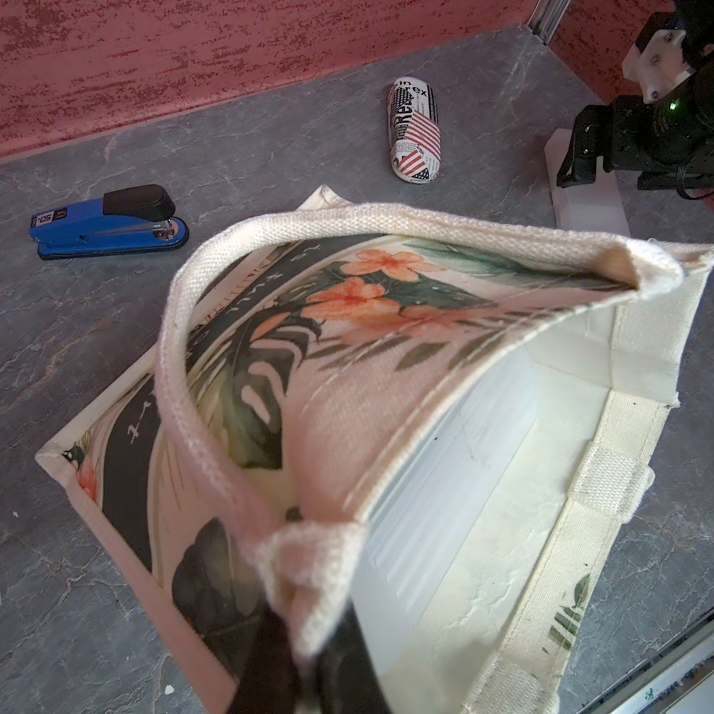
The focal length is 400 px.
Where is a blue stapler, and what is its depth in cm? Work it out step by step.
Location: (129, 221)
Endpoints: (29, 231), (173, 215)
Size in the image = √((173 - 29)² + (231 - 215)²) = 145 px
True size ≈ 14.6 cm
Depth = focal length × true size / size in the image = 400 × 14.6 / 145 = 40.3 cm
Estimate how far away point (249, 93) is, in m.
0.572
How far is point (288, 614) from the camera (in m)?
0.073
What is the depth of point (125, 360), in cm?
39.5
